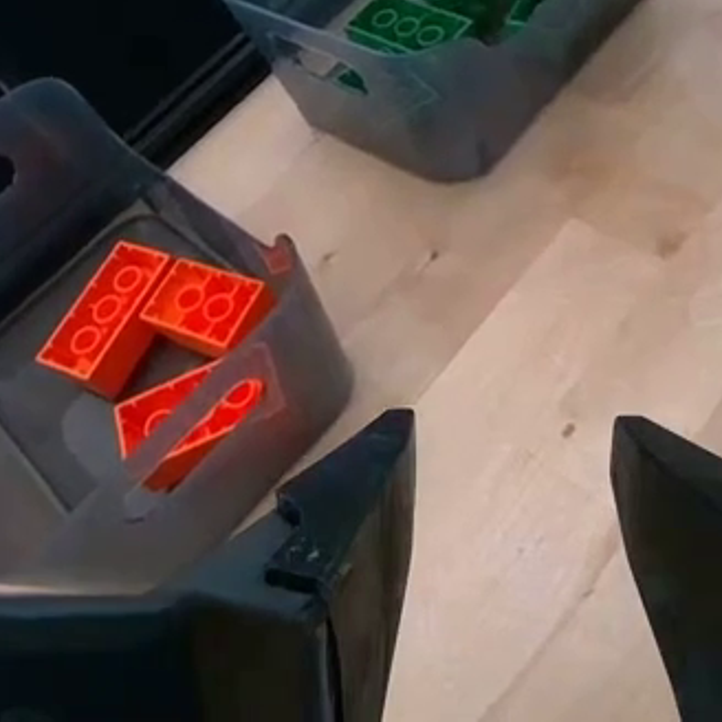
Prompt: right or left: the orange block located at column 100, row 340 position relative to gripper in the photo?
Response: left

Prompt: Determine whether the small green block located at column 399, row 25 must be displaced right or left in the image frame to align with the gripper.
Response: right

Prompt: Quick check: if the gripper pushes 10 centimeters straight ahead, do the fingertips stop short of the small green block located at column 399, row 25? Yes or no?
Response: yes

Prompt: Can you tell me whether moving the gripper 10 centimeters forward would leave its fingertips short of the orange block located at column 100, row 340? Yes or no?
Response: yes

